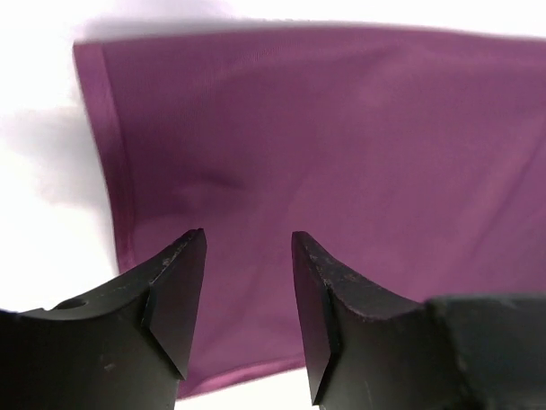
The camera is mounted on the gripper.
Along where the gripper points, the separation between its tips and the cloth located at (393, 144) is 2.0in.
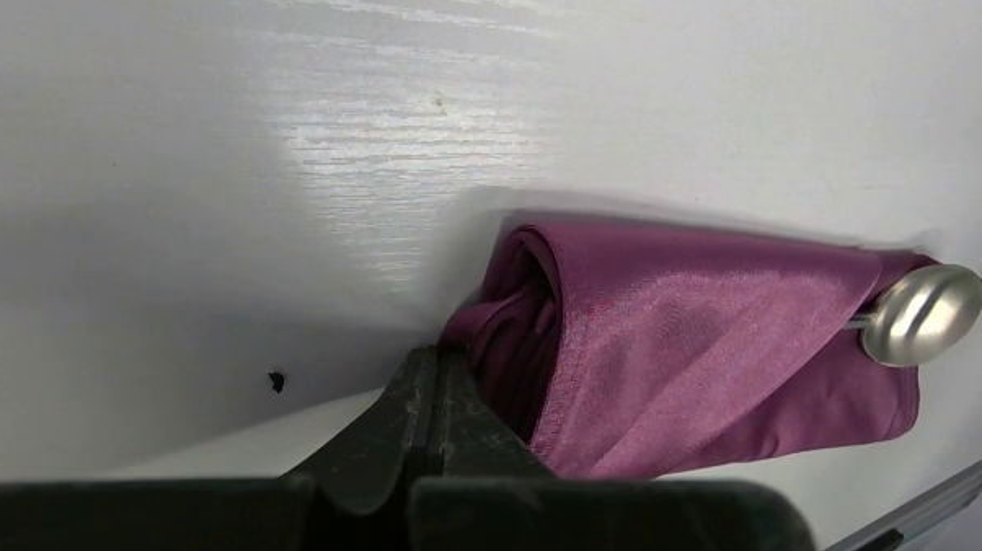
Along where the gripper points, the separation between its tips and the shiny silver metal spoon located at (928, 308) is 2.7in.
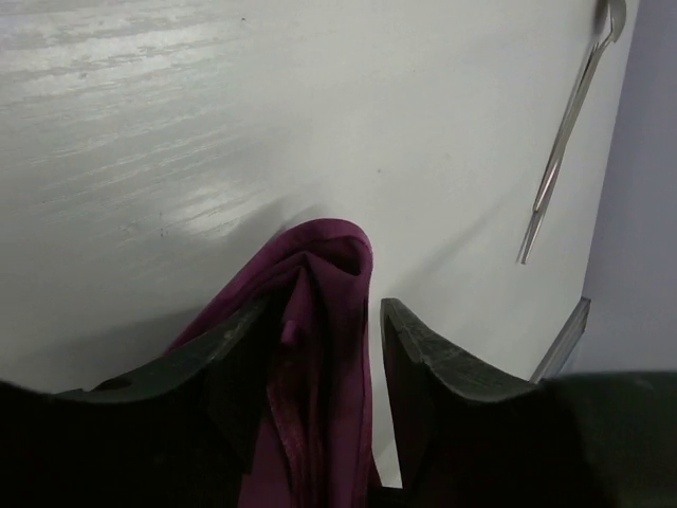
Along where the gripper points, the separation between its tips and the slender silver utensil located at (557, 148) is 8.8in.
